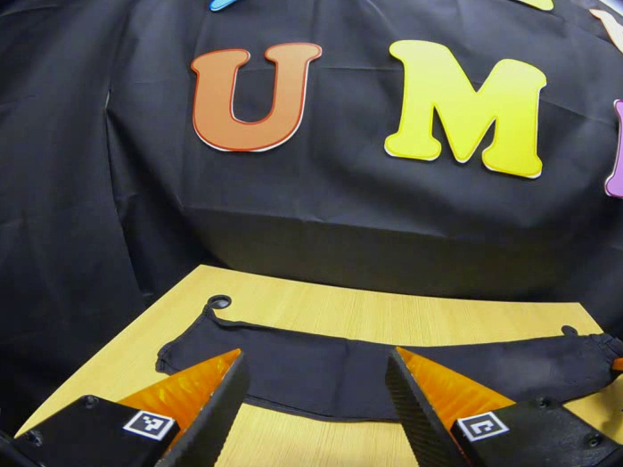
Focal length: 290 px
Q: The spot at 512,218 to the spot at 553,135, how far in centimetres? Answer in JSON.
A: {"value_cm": 23.5}
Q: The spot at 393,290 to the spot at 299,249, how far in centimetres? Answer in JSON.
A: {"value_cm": 24.6}
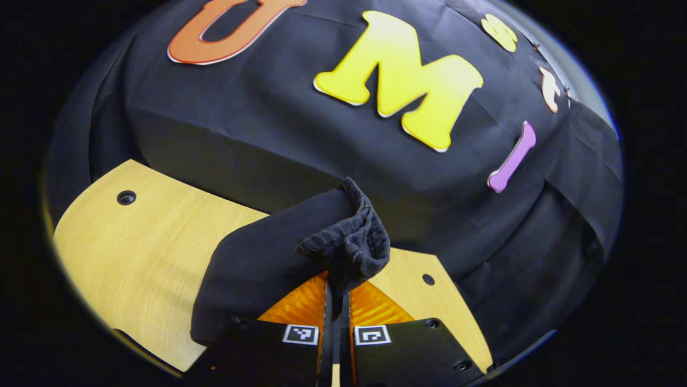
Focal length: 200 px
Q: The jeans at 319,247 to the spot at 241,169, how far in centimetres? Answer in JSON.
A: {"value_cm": 35.1}
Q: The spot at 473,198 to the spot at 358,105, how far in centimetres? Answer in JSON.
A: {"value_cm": 44.1}
